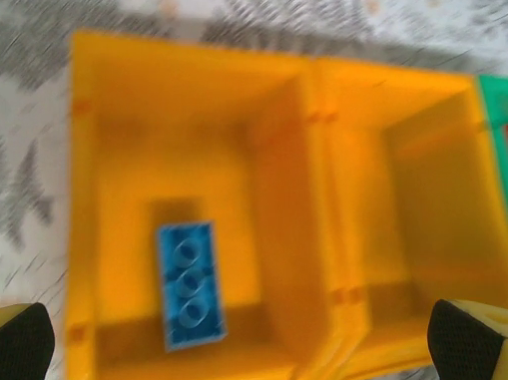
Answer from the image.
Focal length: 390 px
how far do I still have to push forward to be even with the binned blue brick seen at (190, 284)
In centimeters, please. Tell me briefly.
Around 9.7 cm to go.
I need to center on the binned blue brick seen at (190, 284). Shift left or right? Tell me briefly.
My answer: left.
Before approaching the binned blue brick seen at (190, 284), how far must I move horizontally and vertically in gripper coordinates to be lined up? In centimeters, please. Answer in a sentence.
It's 2.5 cm left and 7.4 cm down in the gripper's frame.
